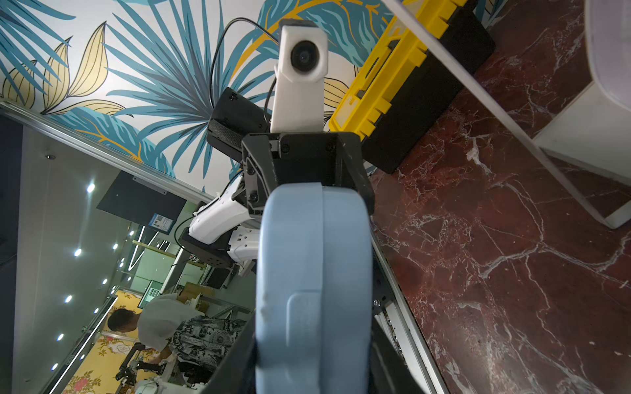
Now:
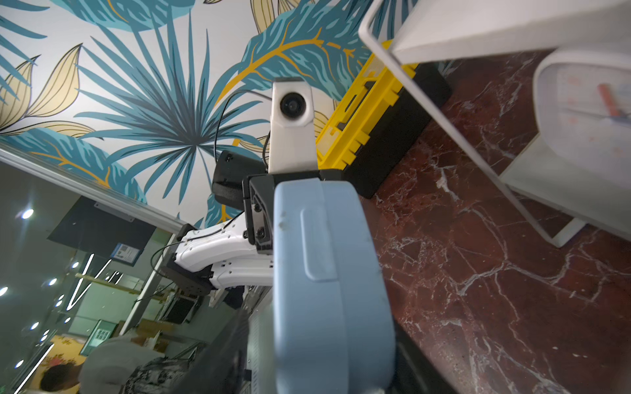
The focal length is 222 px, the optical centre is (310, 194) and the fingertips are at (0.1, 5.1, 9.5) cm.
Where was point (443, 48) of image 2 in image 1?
out of view
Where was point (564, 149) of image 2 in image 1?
[621, 97]
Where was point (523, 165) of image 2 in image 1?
[564, 124]
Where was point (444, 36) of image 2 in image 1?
out of view
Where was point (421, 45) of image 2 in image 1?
out of view
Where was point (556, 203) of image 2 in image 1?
[606, 169]
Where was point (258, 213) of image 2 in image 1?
[251, 176]
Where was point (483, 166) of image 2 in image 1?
[519, 134]
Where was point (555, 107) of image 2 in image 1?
[617, 36]
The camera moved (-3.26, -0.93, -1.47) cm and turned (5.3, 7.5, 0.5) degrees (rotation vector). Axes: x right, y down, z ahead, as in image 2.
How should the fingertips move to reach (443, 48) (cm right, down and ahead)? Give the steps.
In image 1: out of view, so can't triangulate
Estimated depth: about 10.9 cm
Right of the camera: about 6.6 cm
Down from the camera: about -6.7 cm
From the fingertips = (right, down, depth) - fingertips = (6.6, -6.7, 10.9) - (0.1, 5.1, 9.5) = (6.5, -11.8, 1.4) cm
Would closing now pinch that exact spot? no
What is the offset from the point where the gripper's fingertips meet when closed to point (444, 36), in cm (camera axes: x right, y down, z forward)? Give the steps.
In image 1: out of view, so can't triangulate
Estimated depth: about 10.5 cm
Right of the camera: about 6.4 cm
Down from the camera: about -7.0 cm
From the fingertips = (right, down, depth) - fingertips = (6.4, -7.0, 10.5) - (0.1, 5.1, 9.5) = (6.3, -12.1, 1.0) cm
Would closing now pinch that exact spot? no
